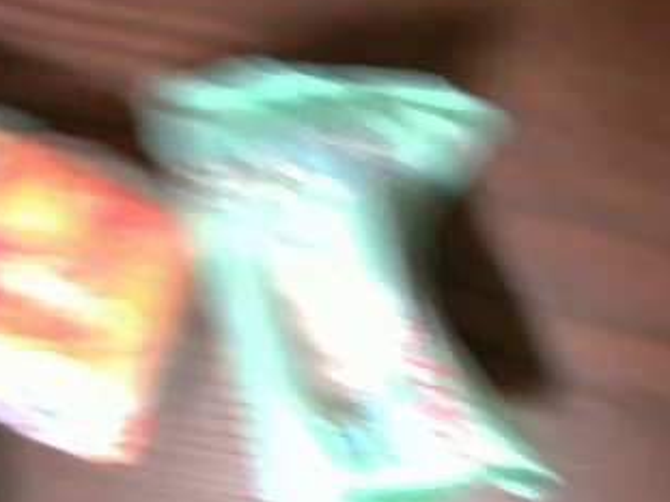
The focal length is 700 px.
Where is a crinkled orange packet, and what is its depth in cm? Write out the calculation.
Pixel: (70, 253)
Opposite edges: (31, 435), (93, 153)
Size in pixels = sqrt((93 - 31)^2 + (435 - 153)^2) = 289 px
Physical size ≈ 7.5 cm
Distance = focal length * physical size / size in pixels = 700 * 7.5 / 289 = 18.2 cm
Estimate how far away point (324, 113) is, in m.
0.152
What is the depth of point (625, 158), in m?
0.173
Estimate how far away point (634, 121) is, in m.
0.170
